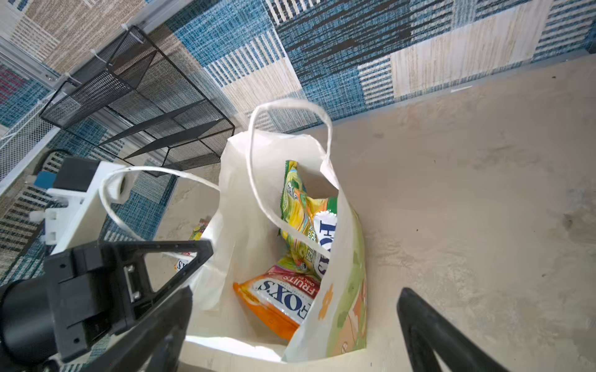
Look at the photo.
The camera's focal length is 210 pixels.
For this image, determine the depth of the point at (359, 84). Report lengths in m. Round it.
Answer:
0.52 metres
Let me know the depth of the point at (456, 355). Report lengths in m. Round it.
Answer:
0.06 metres
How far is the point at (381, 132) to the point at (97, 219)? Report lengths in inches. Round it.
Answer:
20 inches
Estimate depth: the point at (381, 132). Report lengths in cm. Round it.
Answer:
49 centimetres
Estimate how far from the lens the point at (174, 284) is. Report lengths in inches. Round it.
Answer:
8 inches
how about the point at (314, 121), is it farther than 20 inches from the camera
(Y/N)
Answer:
Y
